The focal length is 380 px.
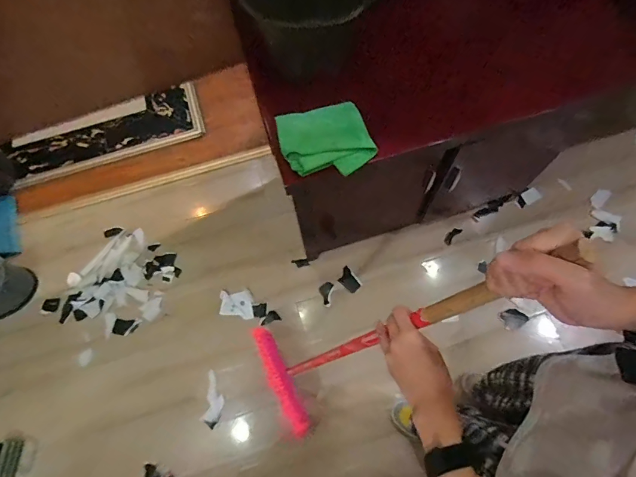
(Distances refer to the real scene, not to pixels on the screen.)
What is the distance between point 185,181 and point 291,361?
2.587 ft

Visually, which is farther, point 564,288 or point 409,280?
point 409,280

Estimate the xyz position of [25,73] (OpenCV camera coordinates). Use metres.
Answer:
(-1.070, -0.604, 1.377)

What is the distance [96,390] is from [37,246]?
1.877 feet

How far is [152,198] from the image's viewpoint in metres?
1.427

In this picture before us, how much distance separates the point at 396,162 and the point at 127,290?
3.319ft

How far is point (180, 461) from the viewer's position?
1.141 meters

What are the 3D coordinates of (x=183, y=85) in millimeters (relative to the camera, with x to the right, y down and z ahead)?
(-546, -624, 1533)

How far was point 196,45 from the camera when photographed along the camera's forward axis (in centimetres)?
142.8

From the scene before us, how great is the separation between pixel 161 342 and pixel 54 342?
352 millimetres

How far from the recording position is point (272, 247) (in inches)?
52.61

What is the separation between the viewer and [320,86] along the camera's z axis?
3.050ft

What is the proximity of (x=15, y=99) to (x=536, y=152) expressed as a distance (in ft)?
6.134

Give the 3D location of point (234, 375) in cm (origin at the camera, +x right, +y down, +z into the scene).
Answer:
(-26.8, 43.9, 121.1)

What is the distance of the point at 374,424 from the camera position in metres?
1.190

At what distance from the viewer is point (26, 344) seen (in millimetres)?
1238

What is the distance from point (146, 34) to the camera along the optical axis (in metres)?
1.411

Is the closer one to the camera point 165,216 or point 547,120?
point 547,120

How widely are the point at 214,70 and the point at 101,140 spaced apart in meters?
0.550

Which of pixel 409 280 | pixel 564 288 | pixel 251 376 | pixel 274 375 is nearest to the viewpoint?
pixel 564 288

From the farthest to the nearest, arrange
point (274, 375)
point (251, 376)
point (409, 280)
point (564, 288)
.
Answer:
1. point (409, 280)
2. point (251, 376)
3. point (274, 375)
4. point (564, 288)

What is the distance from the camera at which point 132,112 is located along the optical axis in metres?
1.544
